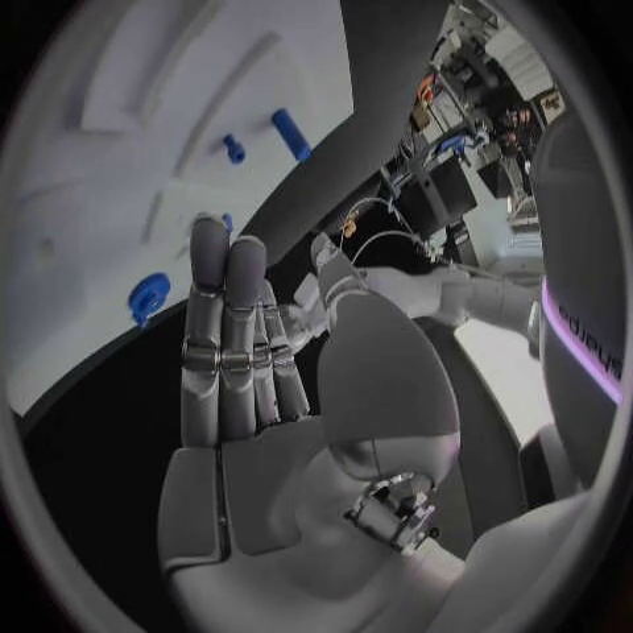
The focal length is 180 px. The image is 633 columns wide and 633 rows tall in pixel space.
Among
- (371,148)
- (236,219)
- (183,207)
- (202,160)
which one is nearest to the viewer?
(202,160)

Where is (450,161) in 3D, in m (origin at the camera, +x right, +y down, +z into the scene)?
(0.823, -0.730, 0.709)

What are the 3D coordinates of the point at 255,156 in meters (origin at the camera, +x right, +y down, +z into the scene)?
(-0.057, -0.130, 0.149)

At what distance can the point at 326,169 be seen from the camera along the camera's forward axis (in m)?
0.30

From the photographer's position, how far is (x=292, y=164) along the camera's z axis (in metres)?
0.21

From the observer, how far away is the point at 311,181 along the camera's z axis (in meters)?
0.31

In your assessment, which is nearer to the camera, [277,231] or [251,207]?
[251,207]

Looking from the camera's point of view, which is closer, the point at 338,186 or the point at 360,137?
the point at 360,137

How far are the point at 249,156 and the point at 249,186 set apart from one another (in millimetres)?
49

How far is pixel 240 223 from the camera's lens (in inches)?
9.98

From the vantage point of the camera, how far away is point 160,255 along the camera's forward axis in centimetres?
15.4

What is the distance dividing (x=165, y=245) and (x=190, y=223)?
0.04 m

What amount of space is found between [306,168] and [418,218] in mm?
1120

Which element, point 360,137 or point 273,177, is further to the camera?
point 360,137

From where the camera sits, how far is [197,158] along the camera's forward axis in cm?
10.3

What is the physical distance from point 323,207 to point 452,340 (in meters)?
2.43

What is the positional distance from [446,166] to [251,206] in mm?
1183

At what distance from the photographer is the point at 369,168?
1.484 ft

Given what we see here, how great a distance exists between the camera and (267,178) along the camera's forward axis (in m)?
0.20

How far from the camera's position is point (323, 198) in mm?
450

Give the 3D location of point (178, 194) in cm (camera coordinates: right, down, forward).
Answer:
(-11.5, -8.5, 11.6)

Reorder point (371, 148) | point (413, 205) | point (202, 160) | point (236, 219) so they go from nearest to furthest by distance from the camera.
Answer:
1. point (202, 160)
2. point (236, 219)
3. point (371, 148)
4. point (413, 205)

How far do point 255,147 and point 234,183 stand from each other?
0.142 ft
